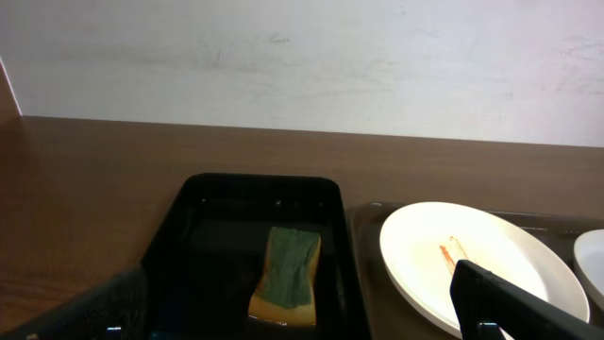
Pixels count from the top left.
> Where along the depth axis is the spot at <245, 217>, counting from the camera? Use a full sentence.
From the lens, the spot at <245, 217> is about 38.2 cm away.
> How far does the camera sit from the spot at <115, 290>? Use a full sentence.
As far as I can tell, the spot at <115, 290> is 7.9 cm from the camera.
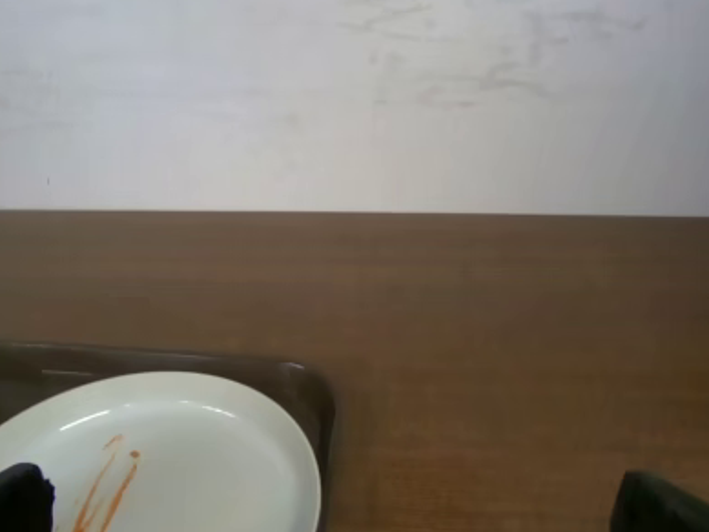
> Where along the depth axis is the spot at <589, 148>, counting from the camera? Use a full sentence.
From the lens, the spot at <589, 148> is about 60.5 cm away.
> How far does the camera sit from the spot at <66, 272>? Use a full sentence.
As far as I can tell, the spot at <66, 272> is 51.5 cm from the camera.
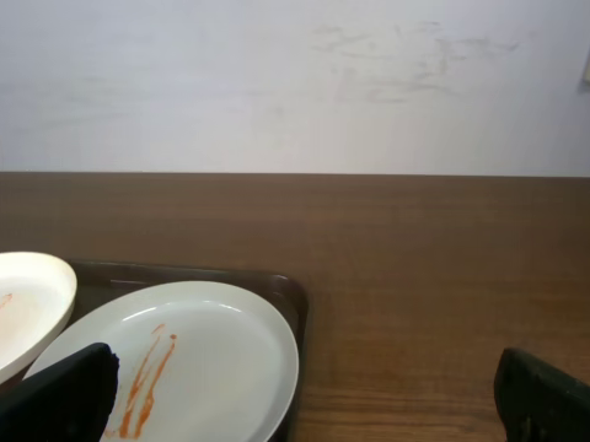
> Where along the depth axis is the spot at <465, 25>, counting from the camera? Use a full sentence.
From the lens, the spot at <465, 25> is about 51.7 cm away.
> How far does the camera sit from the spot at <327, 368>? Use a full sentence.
As far as I can tell, the spot at <327, 368> is 30.2 cm from the camera.
